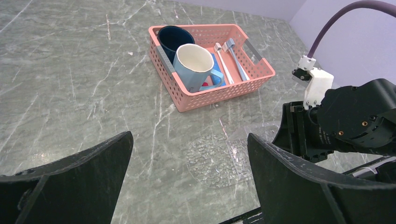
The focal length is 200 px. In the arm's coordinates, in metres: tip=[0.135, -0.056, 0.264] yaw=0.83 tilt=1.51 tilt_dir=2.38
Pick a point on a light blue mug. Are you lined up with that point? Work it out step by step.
Light blue mug: at (195, 63)
Going straight down, the gripper lands at: (139, 203)
Gap right in the image ≈ 0.062 m
Gap up in the image ≈ 0.282 m
Image right, in the arm's axes = (cos(yaw), sin(yaw)) = (cos(0.83), sin(0.83)) = (0.675, 0.738)
Image up, in the arm's axes = (-sin(yaw), cos(yaw)) = (-0.738, 0.675)
Move = gap right × image right + gap up × image up = 0.062 × (0.675, 0.738) + 0.282 × (-0.738, 0.675) = (-0.166, 0.236) m
Target = tip + move = (0.135, -0.056) + (-0.166, 0.236) = (-0.031, 0.180) m
Length of the move = √((-0.166)² + 0.236²) = 0.289 m
Lined up (within 0.02 m)? 0.289 ≥ 0.02, so no
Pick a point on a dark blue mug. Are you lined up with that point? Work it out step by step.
Dark blue mug: at (173, 37)
Going straight down, the gripper lands at: (139, 203)
Gap right in the image ≈ 0.010 m
Gap up in the image ≈ 0.376 m
Image right, in the arm's axes = (cos(yaw), sin(yaw)) = (cos(0.83), sin(0.83)) = (0.675, 0.738)
Image up, in the arm's axes = (-sin(yaw), cos(yaw)) = (-0.738, 0.675)
Move = gap right × image right + gap up × image up = 0.010 × (0.675, 0.738) + 0.376 × (-0.738, 0.675) = (-0.271, 0.261) m
Target = tip + move = (0.135, -0.056) + (-0.271, 0.261) = (-0.136, 0.205) m
Length of the move = √((-0.271)² + 0.261²) = 0.376 m
Lined up (within 0.02 m)? 0.376 ≥ 0.02, so no
